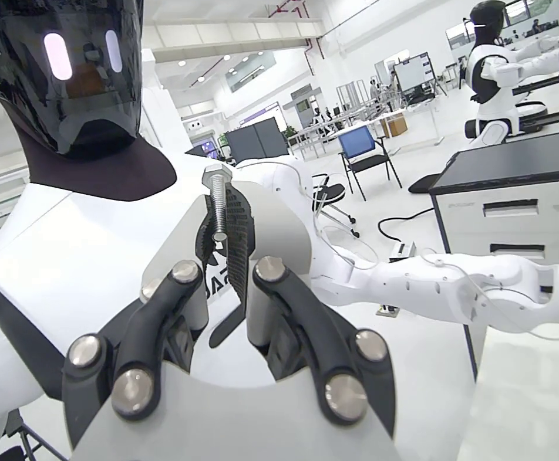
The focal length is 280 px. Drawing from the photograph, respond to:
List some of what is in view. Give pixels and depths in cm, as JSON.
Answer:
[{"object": "bolt", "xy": [218, 195], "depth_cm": 12.5}]

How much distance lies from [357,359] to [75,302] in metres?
0.220

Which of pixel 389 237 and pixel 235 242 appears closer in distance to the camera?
pixel 235 242

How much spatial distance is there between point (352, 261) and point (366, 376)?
557 millimetres

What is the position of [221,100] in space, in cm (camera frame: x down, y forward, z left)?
(-282.5, 581.3, 131.0)

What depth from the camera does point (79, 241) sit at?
219mm

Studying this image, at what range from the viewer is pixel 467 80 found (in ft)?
5.300

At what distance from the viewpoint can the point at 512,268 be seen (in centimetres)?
41.1

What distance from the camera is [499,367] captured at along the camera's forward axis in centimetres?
52.5

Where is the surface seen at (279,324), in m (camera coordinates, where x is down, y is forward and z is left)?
(0.027, 0.085, 0.001)

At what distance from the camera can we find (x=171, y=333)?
75 millimetres

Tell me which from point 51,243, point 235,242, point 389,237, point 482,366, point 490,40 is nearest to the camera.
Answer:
point 235,242

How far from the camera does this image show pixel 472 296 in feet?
1.442

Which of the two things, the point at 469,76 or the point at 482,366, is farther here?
the point at 469,76

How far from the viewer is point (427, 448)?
1025 millimetres

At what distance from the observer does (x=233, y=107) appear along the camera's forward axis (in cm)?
583.9

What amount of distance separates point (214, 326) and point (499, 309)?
0.393 meters

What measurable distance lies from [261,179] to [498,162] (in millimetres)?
772
